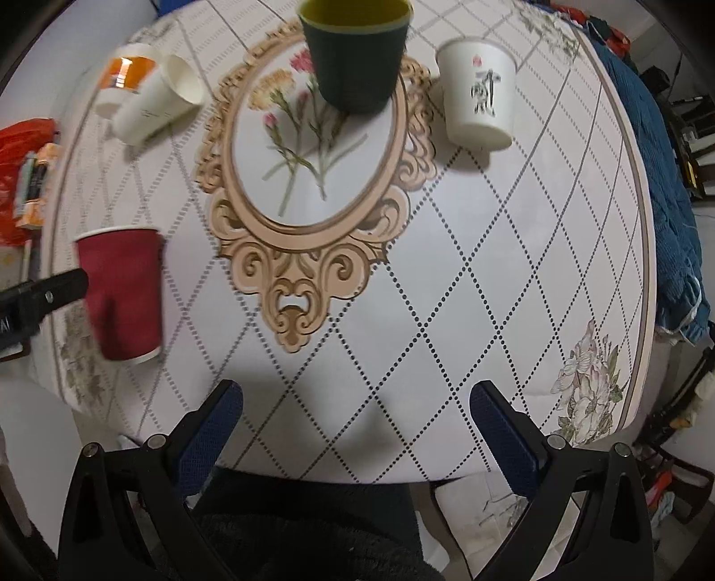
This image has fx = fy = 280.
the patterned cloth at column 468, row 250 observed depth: 198mm
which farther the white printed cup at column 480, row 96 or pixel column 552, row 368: pixel column 552, row 368
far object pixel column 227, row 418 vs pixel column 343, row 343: pixel column 343, row 343
